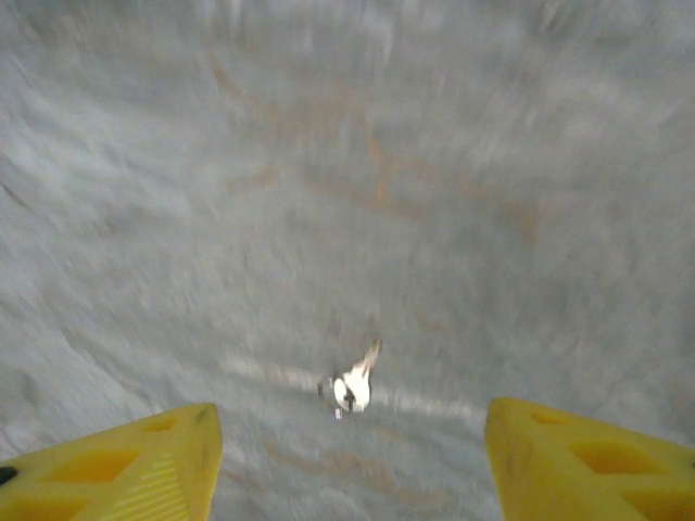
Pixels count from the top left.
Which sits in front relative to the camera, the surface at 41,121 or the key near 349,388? the key near 349,388
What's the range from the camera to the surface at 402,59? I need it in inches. 5.8 in
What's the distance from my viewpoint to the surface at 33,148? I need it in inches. 8.1 in
